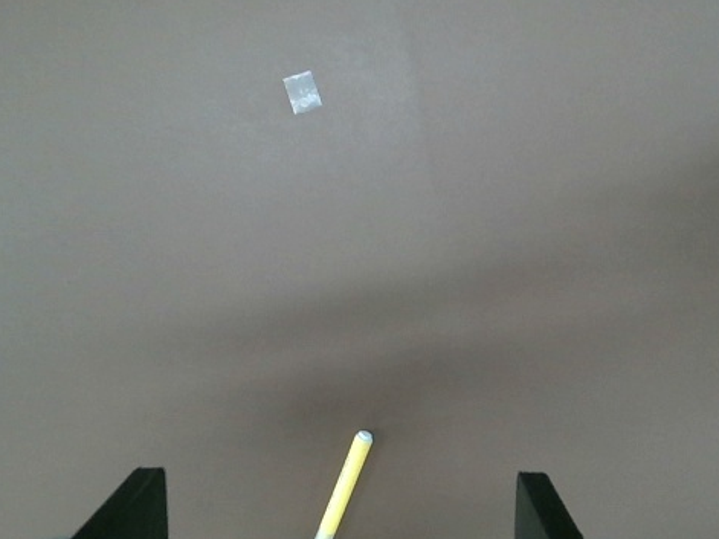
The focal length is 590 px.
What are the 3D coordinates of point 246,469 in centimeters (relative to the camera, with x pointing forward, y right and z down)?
(53.4, -10.1, 17.9)

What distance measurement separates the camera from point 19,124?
48.7 cm

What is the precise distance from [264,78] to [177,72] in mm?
70

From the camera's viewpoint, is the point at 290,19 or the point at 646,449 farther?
the point at 646,449

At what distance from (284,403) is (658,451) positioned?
0.346 metres

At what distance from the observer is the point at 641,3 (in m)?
0.476

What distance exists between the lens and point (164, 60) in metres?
0.480

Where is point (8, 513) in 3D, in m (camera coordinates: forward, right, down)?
(0.539, -0.313, 0.218)

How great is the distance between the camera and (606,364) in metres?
0.523

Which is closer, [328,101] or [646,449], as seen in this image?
[328,101]

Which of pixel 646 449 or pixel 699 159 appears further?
pixel 646 449

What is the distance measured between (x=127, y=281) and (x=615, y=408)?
44.5cm

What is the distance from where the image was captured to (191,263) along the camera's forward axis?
19.90 inches

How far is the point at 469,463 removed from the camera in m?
0.535

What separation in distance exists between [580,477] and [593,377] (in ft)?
0.313

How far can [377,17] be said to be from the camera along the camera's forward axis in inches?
18.74

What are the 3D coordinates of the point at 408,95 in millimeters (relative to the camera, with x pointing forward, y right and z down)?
(486, 41, -144)

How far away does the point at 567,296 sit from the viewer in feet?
1.683

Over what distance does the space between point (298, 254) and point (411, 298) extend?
0.104 m

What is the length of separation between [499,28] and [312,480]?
1.387 feet

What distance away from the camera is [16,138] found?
488mm
